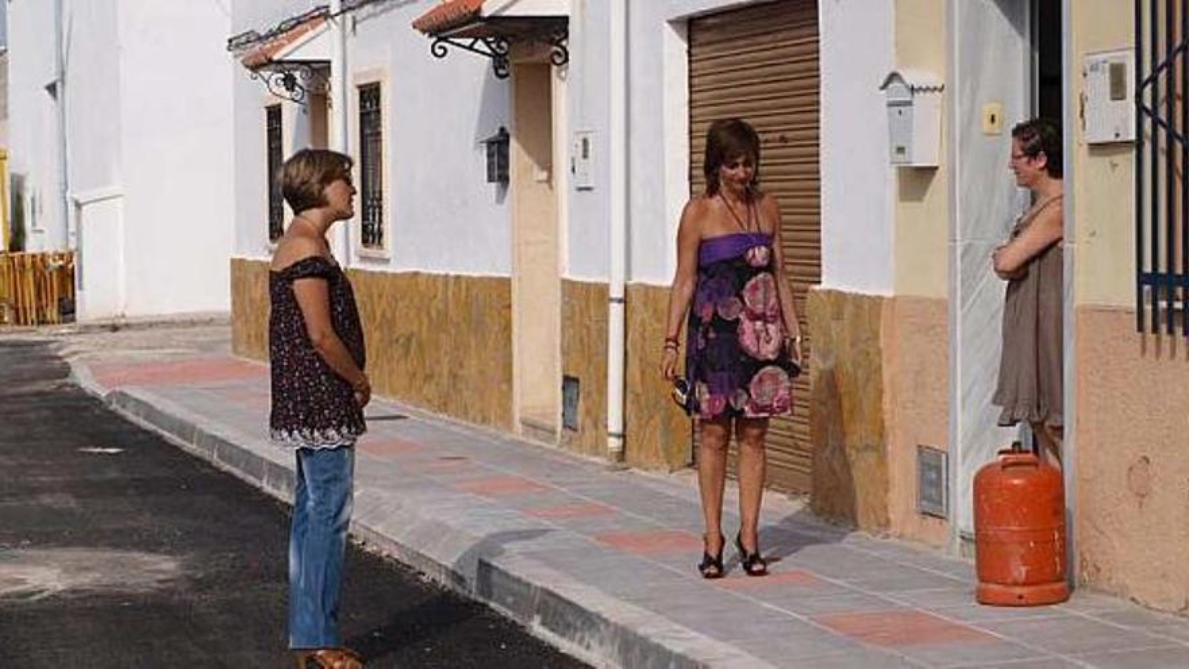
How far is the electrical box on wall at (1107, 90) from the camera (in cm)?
1278.4
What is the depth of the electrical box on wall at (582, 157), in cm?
2185.0
